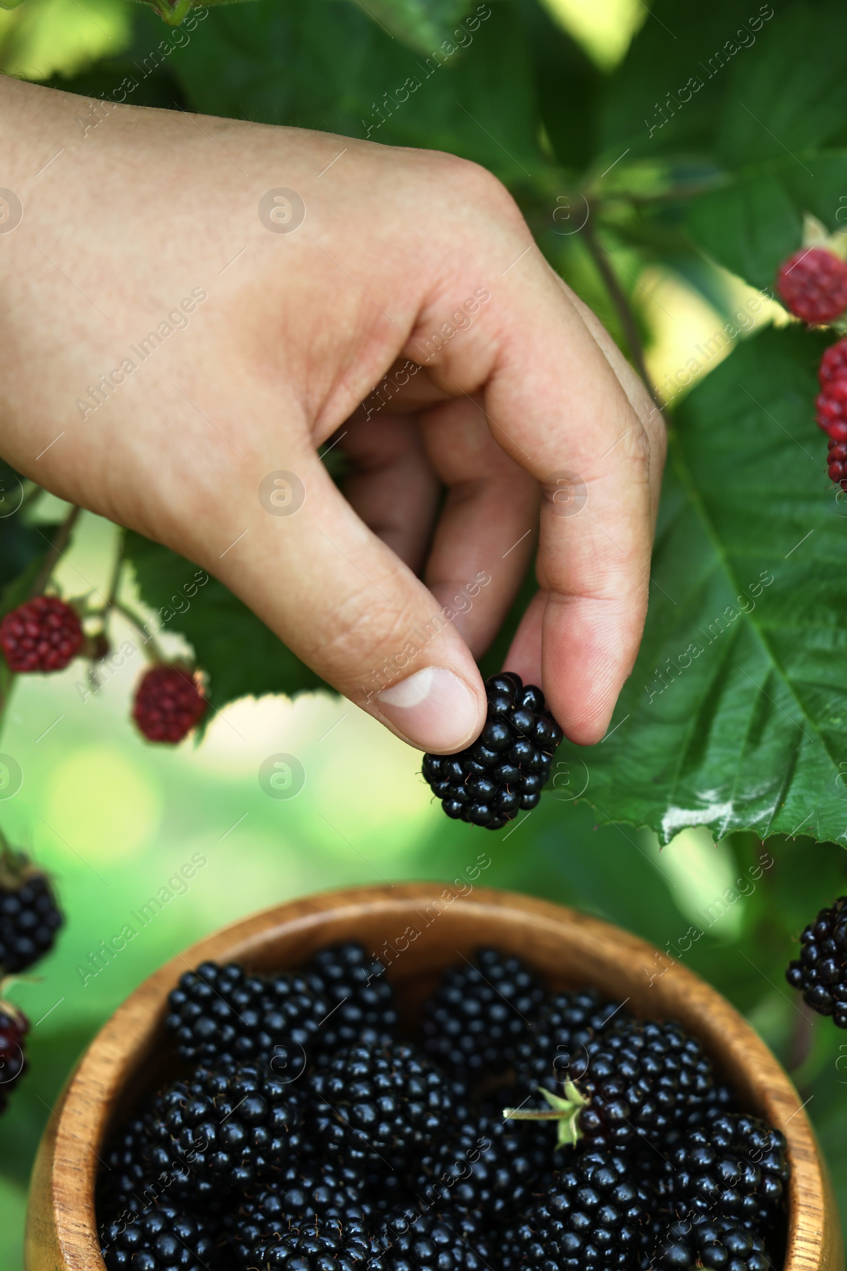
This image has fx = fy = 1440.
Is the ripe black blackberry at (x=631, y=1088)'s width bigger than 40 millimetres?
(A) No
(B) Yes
A

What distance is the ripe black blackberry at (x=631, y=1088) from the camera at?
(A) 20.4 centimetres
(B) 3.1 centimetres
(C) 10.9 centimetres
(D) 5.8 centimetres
A

